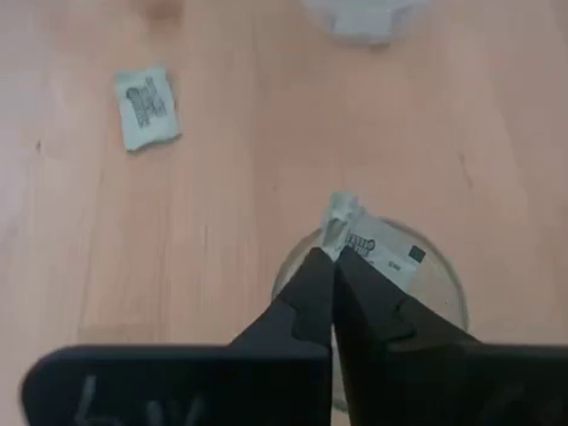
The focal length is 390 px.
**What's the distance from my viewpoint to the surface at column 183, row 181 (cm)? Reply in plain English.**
From where the picture was taken, the surface at column 183, row 181 is about 22.0 centimetres away.

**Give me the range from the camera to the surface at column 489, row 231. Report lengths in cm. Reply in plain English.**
Looking through the camera, the surface at column 489, row 231 is about 18.9 centimetres away.

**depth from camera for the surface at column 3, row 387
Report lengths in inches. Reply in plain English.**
From the lens, the surface at column 3, row 387 is about 7.4 inches away.

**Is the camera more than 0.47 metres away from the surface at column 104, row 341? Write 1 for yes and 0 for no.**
0

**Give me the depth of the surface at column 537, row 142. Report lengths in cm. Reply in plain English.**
The surface at column 537, row 142 is at a depth of 20.2 centimetres.

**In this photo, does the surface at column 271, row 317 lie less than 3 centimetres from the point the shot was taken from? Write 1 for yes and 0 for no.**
0

